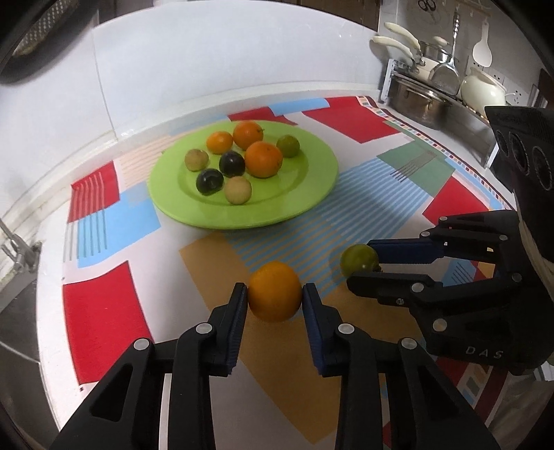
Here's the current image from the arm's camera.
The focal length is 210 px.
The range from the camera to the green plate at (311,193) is 19 cm.
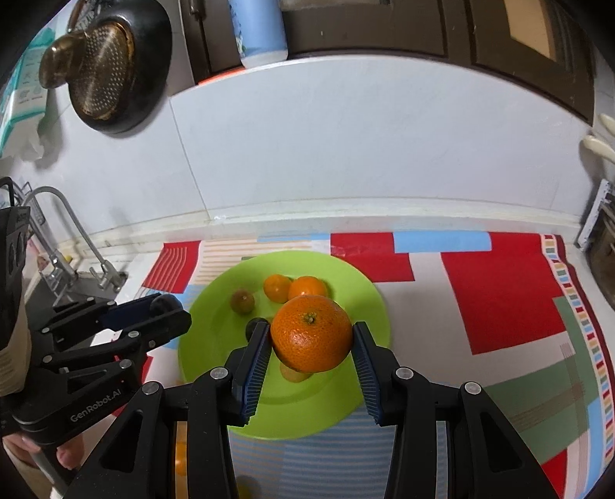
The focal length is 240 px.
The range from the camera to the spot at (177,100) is 23 cm.
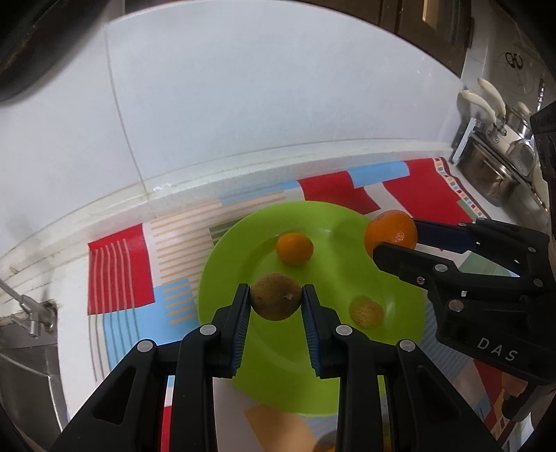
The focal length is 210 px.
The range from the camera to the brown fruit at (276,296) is 10 cm.
